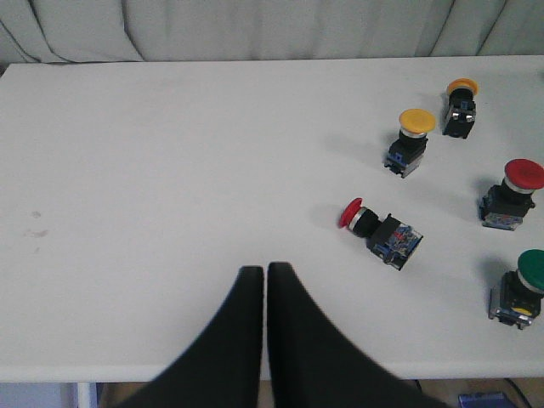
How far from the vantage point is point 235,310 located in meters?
0.089

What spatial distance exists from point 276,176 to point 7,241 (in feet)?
0.982

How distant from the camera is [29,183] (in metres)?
0.496

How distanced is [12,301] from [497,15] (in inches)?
28.18

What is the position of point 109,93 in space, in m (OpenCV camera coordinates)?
(-0.234, -0.131, 0.602)

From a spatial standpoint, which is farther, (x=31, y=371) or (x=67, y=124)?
(x=67, y=124)

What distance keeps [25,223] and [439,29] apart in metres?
0.614

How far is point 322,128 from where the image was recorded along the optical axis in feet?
1.836

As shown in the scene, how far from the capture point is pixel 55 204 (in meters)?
0.475

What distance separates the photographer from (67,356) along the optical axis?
36.7 cm

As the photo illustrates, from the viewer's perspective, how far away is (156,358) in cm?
36.6

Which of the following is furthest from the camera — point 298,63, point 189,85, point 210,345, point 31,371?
point 298,63

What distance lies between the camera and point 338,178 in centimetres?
50.2

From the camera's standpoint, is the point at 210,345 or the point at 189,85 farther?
the point at 189,85

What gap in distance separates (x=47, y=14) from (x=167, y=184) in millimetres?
296

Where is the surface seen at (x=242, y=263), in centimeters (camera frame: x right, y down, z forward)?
(-3.1, 8.0, 42.7)

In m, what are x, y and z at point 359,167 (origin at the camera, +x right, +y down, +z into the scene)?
(0.108, -0.022, 0.515)

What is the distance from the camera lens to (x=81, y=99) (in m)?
0.593

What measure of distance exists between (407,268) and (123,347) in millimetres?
279

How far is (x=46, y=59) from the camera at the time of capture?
630 millimetres

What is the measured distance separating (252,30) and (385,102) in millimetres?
220

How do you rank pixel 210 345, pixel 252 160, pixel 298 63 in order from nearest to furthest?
pixel 210 345
pixel 252 160
pixel 298 63

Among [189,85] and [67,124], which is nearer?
[67,124]
